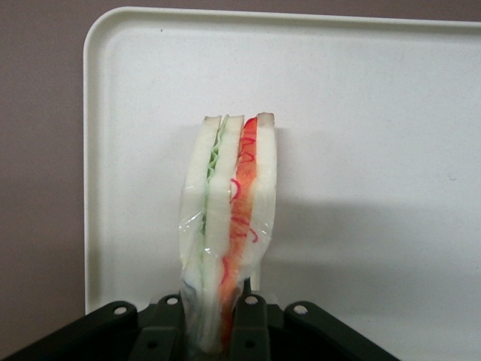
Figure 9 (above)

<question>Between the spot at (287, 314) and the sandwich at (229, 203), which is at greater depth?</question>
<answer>The sandwich at (229, 203).</answer>
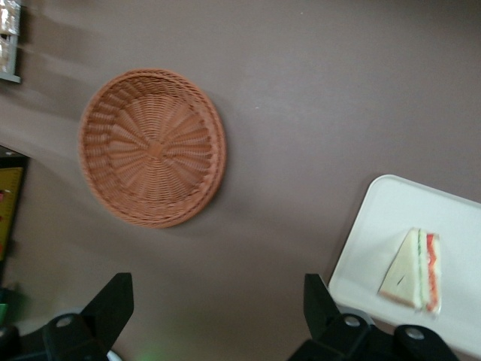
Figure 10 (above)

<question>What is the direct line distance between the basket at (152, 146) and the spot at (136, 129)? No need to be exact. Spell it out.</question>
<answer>Five centimetres.</answer>
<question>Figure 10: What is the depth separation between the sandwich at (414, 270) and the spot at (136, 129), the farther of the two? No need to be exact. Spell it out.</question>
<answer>Ten centimetres.</answer>
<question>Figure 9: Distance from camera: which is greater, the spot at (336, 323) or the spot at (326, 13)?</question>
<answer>The spot at (326, 13).</answer>
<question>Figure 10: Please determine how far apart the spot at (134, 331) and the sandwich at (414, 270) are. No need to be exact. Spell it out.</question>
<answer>Fifty-nine centimetres.</answer>
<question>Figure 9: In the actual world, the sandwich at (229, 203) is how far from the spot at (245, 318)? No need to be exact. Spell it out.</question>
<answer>Five centimetres.</answer>
